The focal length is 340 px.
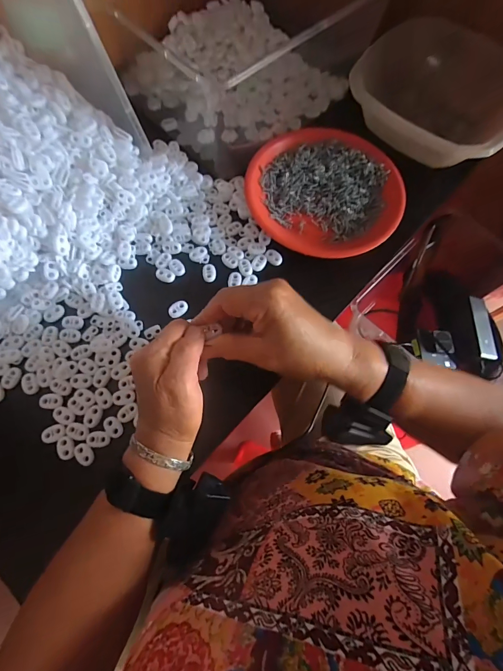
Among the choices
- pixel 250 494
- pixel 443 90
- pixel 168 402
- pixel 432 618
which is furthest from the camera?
pixel 443 90

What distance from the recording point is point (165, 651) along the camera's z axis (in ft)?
0.66

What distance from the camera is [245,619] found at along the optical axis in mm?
204

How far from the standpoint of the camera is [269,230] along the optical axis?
16.09 inches

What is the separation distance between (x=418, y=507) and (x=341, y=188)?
1.212 feet

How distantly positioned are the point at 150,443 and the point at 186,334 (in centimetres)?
9.2

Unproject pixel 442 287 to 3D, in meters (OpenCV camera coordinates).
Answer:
(0.388, -0.098, 0.694)

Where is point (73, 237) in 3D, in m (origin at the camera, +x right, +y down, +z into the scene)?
(-0.199, -0.110, 0.382)

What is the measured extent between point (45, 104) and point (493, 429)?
1.773 feet

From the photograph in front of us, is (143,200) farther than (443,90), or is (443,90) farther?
(443,90)

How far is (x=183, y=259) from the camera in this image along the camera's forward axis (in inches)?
16.15

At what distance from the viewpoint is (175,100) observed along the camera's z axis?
0.49 m

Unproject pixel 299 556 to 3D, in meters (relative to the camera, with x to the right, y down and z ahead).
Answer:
(0.032, 0.146, 0.226)

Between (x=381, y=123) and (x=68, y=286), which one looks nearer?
(x=68, y=286)

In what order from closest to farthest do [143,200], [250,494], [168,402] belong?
[168,402] → [250,494] → [143,200]

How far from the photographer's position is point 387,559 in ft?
0.65

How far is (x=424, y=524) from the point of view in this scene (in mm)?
219

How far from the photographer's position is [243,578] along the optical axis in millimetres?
227

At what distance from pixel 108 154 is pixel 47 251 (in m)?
0.13

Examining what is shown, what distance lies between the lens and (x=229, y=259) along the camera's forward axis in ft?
1.35

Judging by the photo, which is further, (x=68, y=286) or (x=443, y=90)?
(x=443, y=90)

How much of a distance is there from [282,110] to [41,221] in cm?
35.9

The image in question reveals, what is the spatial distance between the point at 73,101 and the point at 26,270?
0.647 ft
